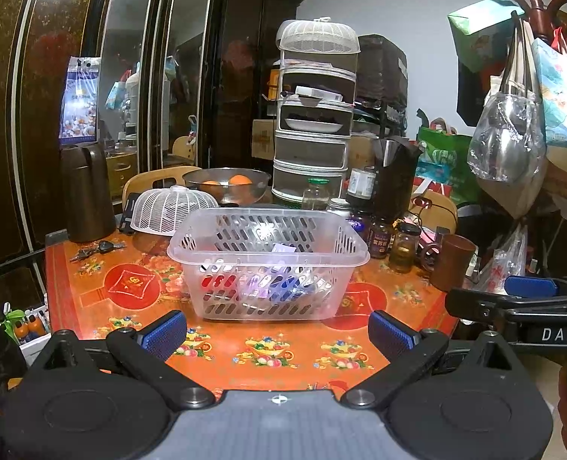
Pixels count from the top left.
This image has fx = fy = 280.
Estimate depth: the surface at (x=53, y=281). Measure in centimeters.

I'd say 44.6 cm.

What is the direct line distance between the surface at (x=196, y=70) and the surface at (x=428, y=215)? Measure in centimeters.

It comes to 128.1 cm.

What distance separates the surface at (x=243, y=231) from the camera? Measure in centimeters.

Depth: 53.3 cm.

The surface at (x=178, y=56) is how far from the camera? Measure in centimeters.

The camera is 109.8 cm from the surface at (x=178, y=56).

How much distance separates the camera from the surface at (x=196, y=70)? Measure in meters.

The camera is 1.199 m from the surface at (x=196, y=70).

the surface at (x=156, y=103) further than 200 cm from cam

No

